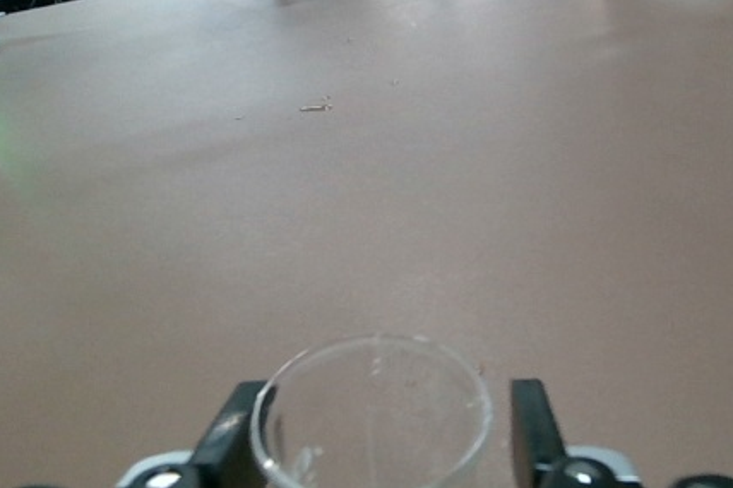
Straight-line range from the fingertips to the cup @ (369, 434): 1.0 cm.
